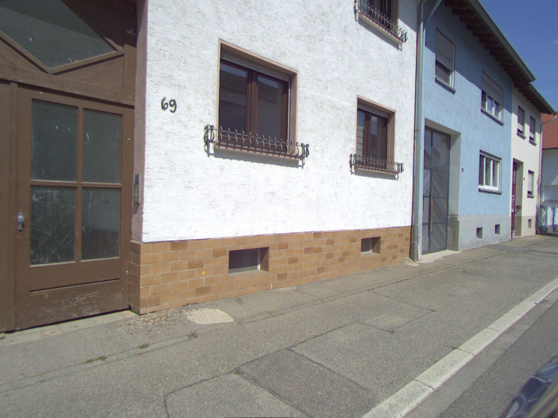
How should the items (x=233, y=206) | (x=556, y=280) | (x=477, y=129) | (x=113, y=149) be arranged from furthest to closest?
(x=477, y=129) > (x=556, y=280) > (x=233, y=206) > (x=113, y=149)

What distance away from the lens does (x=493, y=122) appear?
517 inches

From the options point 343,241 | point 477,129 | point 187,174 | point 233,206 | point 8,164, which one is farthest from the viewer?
point 477,129

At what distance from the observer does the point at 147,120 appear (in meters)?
3.91

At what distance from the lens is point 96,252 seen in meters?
3.91

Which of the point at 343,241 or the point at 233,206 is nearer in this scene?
the point at 233,206

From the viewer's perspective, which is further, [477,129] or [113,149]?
[477,129]

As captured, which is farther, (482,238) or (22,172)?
(482,238)

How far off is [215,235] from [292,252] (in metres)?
1.52

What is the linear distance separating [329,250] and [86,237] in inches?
159

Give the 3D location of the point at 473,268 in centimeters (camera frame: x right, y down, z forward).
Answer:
(447, 131, 820)

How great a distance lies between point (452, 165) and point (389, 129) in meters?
4.37

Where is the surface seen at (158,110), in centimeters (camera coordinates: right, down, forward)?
(-142, -113, 403)

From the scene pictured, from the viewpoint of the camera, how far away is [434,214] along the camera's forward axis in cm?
1027

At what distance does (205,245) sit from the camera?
14.9 ft

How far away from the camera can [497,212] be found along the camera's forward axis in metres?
13.9

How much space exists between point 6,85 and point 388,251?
23.6 feet

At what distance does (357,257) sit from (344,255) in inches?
16.7

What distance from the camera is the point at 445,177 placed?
35.9ft

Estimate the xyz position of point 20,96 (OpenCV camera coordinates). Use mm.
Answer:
(-2553, -1070, 3293)

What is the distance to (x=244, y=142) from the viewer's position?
16.7ft

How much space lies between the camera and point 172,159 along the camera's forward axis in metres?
4.17

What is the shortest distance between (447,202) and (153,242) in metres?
9.84
